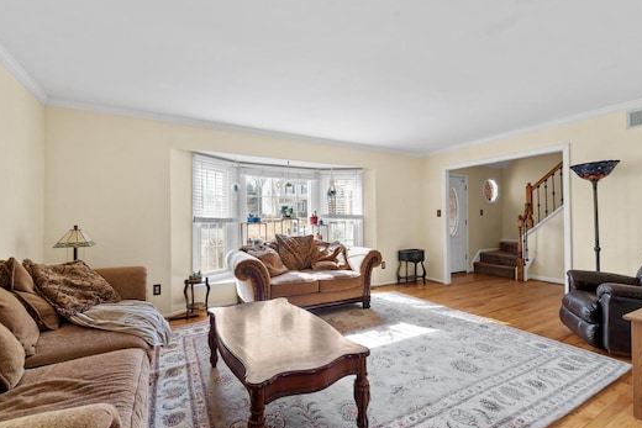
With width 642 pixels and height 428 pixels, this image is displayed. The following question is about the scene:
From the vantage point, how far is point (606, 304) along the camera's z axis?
2.59 m

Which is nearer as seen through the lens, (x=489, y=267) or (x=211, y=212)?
(x=211, y=212)

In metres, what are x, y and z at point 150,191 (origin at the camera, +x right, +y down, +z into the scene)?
(-2.00, -0.25, 3.52)

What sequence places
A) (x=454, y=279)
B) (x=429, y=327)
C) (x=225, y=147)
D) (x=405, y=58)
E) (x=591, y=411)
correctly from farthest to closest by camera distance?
(x=454, y=279), (x=225, y=147), (x=429, y=327), (x=405, y=58), (x=591, y=411)

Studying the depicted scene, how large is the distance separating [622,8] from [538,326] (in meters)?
2.86

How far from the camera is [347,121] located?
398cm

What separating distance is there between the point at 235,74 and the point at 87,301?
2.15m

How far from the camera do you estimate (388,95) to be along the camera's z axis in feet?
10.5

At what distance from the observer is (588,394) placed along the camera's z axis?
2041 millimetres

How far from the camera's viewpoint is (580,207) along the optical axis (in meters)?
3.92

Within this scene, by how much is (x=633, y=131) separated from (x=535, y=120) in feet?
3.07

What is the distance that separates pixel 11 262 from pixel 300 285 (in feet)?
8.06

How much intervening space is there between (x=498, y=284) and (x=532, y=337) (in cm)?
275

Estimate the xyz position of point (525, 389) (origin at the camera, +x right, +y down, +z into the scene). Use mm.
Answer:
(1378, 1191, 2079)

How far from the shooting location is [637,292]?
2.48 metres

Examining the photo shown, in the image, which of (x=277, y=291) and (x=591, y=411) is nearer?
(x=591, y=411)

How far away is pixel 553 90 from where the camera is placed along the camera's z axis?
316 centimetres

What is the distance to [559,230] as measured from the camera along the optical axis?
566 centimetres

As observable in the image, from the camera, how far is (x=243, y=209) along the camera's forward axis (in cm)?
464

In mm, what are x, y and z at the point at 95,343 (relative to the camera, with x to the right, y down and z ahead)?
(-1318, 759, 1717)

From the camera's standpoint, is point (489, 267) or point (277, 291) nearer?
point (277, 291)

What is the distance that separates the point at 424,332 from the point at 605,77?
113 inches

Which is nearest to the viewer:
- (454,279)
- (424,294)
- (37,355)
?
(37,355)
